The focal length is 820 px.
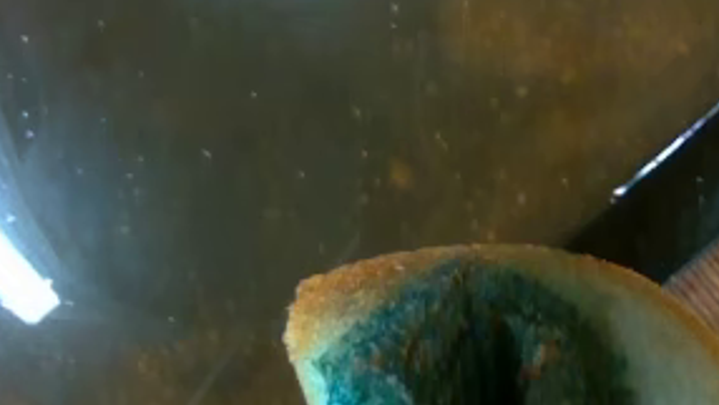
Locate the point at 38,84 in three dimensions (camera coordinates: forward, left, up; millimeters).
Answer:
(197, 70, 26)

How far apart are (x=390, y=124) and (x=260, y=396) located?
7.5 cm

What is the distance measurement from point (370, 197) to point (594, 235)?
0.05 metres

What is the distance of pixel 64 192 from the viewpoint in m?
0.20

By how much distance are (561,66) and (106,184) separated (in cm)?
10.7

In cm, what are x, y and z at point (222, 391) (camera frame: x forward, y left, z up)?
(20.8, 3.3, -4.6)

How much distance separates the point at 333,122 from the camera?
0.19m

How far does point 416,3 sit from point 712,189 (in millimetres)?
75

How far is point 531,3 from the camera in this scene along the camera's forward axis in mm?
176

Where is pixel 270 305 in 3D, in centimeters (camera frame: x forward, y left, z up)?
(20.1, 2.0, -2.5)

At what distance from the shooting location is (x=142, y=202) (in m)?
0.20

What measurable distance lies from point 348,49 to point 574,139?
0.05m

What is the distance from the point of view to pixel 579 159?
0.18m

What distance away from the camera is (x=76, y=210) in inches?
7.96

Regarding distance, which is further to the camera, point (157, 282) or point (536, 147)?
point (157, 282)

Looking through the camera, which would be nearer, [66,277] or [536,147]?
[536,147]

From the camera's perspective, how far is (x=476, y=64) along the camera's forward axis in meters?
0.18

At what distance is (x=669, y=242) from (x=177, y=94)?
0.369 ft

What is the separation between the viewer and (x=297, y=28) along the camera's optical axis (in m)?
0.18

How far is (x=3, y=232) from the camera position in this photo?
8.11 inches
